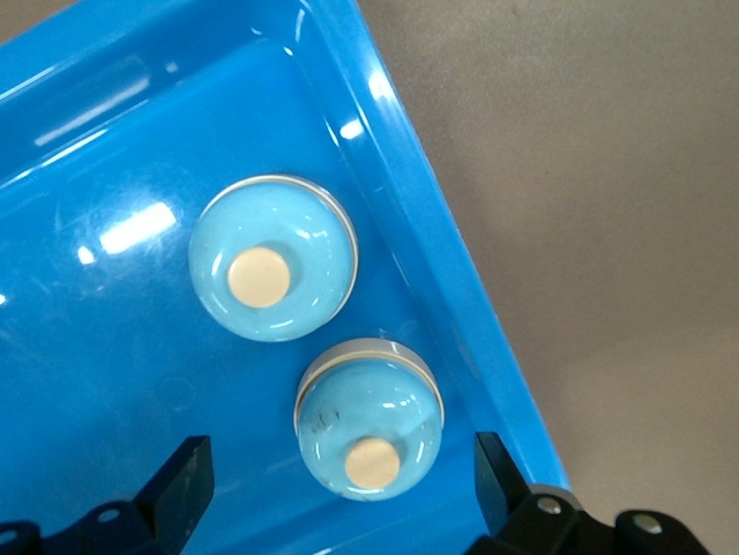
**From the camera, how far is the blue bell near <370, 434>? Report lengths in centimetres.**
16.3 centimetres or so.

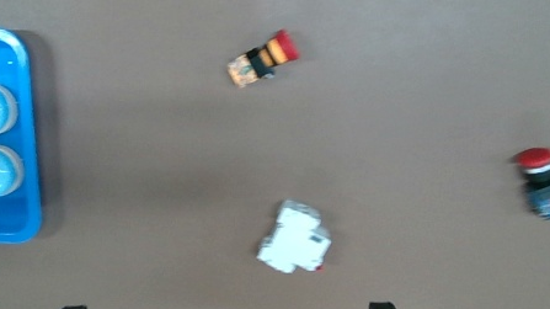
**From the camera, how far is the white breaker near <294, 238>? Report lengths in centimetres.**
56.4 centimetres or so.

